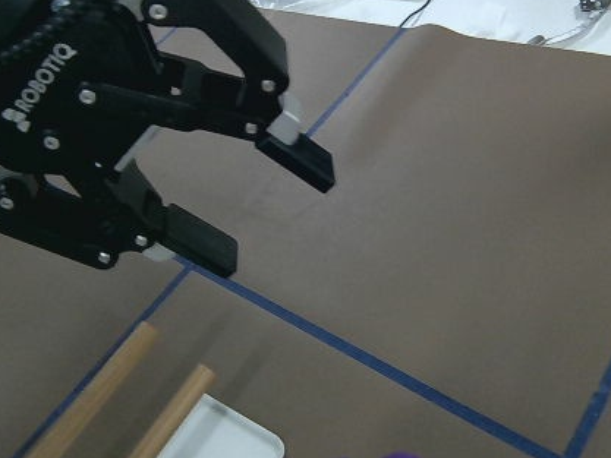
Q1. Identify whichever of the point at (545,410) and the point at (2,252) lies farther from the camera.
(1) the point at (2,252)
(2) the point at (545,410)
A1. (1) the point at (2,252)

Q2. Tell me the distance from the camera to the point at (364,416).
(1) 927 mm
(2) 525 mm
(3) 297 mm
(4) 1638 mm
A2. (2) 525 mm

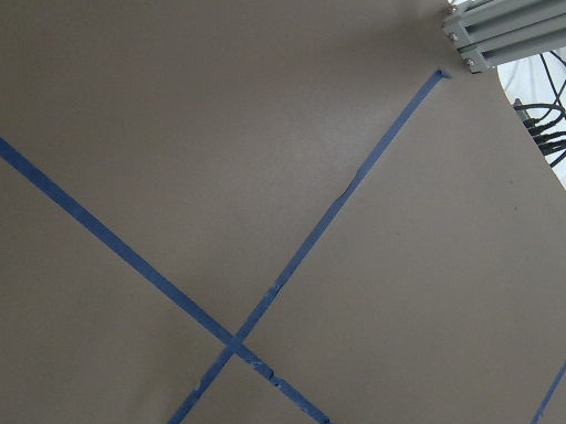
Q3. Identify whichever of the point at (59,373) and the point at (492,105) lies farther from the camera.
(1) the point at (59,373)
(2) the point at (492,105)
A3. (2) the point at (492,105)

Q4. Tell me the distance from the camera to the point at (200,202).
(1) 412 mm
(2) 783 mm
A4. (1) 412 mm

